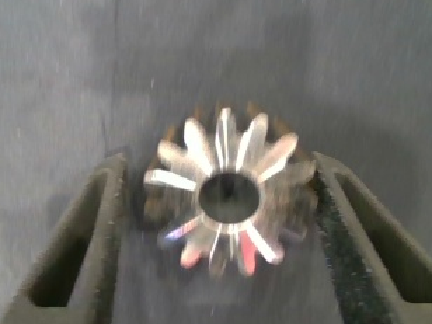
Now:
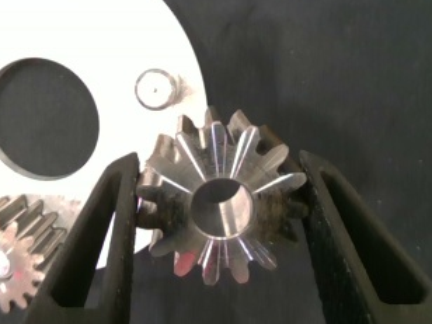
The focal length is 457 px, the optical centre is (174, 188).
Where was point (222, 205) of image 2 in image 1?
moved
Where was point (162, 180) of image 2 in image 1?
moved
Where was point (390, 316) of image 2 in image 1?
on the gripper
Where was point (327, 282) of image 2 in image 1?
on the gripper
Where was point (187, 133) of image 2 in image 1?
moved
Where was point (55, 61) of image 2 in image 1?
out of view
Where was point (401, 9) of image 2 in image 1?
out of view
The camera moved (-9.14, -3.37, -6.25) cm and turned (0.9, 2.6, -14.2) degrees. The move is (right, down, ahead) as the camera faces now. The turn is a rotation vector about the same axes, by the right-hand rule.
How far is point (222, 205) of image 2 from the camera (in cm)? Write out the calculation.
Same point in image 1: it moved, so can't triangulate
Estimated depth ≈ 11.1 cm
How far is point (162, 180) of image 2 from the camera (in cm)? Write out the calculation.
Same point in image 1: it moved, so can't triangulate
Estimated depth ≈ 10.9 cm
